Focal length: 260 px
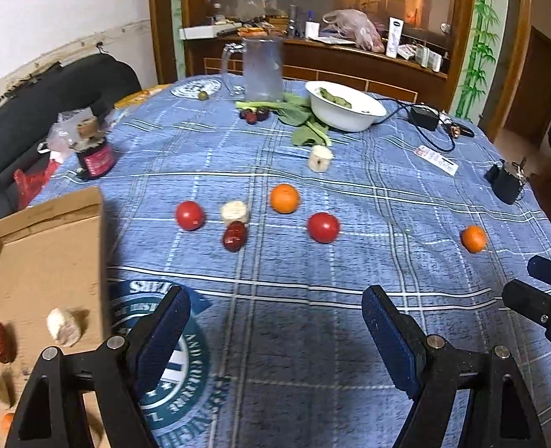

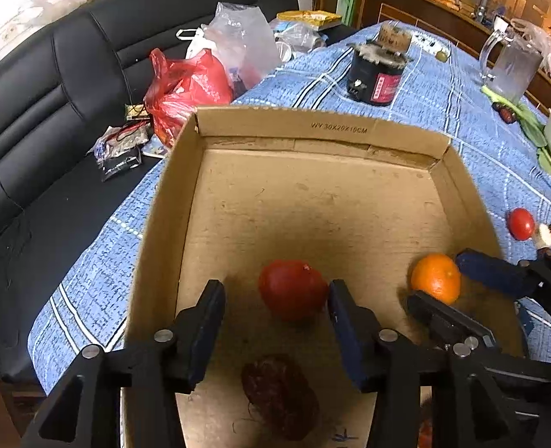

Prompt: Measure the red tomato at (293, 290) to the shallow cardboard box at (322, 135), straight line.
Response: 11.2 cm

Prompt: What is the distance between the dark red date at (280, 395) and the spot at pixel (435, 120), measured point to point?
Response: 30.0 cm

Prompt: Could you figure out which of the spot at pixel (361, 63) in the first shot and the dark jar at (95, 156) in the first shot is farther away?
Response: The spot at pixel (361, 63) in the first shot

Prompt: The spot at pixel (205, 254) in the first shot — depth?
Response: 24.0 cm

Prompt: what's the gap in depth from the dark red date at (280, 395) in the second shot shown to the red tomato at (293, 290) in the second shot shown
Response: 2.1 cm

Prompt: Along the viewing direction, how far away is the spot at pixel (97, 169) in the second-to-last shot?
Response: 31.0 cm

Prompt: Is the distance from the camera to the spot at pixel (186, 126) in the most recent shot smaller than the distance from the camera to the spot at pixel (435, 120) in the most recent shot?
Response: Yep

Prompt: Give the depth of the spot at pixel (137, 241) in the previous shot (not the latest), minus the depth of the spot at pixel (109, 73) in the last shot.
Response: -34.3 cm

